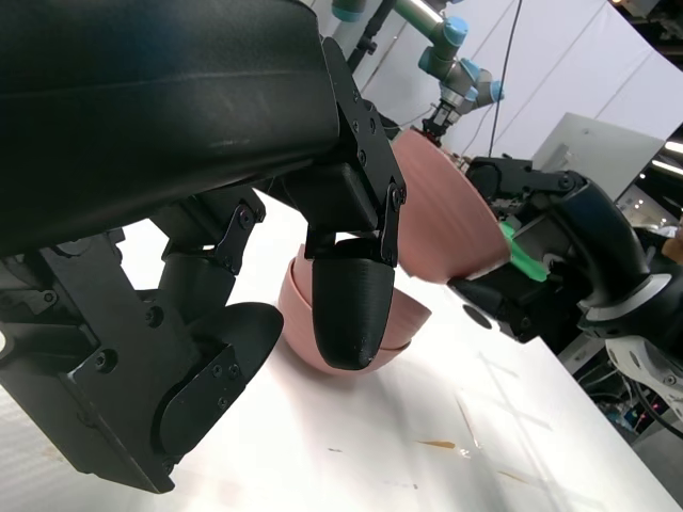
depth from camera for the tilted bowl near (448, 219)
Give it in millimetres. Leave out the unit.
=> 263
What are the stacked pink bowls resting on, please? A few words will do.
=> On the white table
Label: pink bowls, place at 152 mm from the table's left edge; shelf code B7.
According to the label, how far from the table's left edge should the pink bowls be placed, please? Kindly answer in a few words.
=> 152 mm
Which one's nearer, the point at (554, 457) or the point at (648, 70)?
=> point at (554, 457)
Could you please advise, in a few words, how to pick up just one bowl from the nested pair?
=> Grip only the inner bowl's rim
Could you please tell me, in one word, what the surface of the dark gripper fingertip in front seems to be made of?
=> Plastic
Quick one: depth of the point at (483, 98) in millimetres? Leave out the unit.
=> 1528
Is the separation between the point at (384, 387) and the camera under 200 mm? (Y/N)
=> N.
